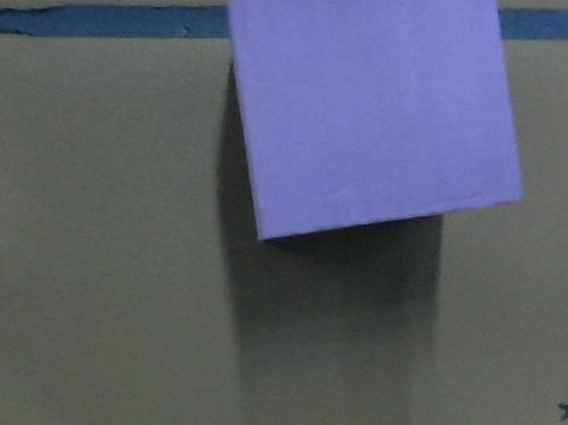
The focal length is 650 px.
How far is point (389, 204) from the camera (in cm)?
14.7
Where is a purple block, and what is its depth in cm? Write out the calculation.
Pixel: (375, 103)
Endpoints: (241, 106), (504, 70)
Apparent size = √((504 - 241)² + (106 - 70)²) = 265 px
True size ≈ 6.0 cm
Distance = focal length × true size / apparent size = 650 × 6.0 / 265 = 14.7 cm
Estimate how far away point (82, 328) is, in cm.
20.0
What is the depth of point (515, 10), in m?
0.210
